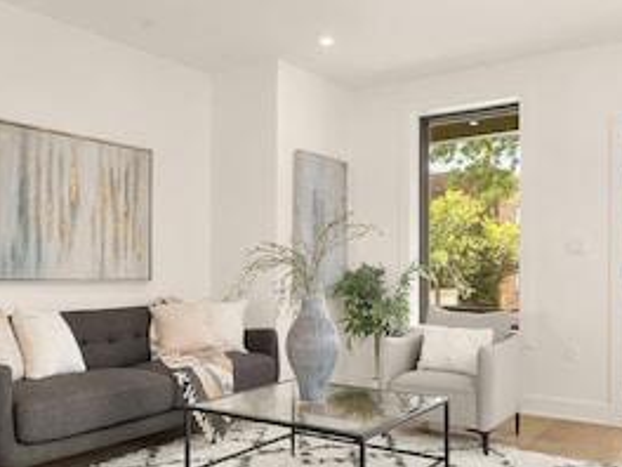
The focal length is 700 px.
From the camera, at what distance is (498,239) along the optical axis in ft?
21.1

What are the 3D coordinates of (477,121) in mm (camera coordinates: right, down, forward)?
(1295, -869, 5700)

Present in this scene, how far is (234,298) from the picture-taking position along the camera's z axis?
16.6 feet

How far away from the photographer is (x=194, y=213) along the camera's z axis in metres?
5.16

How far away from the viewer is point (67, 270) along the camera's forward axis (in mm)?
4156

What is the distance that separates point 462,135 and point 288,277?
6.66 feet

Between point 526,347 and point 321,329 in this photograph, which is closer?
point 321,329

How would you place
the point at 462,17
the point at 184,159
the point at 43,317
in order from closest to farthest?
the point at 43,317
the point at 462,17
the point at 184,159

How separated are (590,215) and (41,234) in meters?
3.57

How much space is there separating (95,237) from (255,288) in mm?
1251

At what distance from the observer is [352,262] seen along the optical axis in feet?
18.9

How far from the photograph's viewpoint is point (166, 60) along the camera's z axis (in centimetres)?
500

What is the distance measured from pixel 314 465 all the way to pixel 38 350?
1506mm

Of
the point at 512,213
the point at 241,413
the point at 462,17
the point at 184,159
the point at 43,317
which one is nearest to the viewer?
the point at 241,413

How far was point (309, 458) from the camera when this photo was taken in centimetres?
354

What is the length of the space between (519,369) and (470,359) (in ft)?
1.31

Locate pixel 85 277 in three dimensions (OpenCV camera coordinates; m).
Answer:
(-1.43, 0.28, 4.28)

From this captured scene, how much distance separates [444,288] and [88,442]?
3892 millimetres

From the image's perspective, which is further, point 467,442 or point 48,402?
point 467,442

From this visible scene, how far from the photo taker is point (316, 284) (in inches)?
206

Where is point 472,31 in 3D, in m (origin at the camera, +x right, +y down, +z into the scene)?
(1.00, -1.26, 4.58)

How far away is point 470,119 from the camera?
18.5 ft
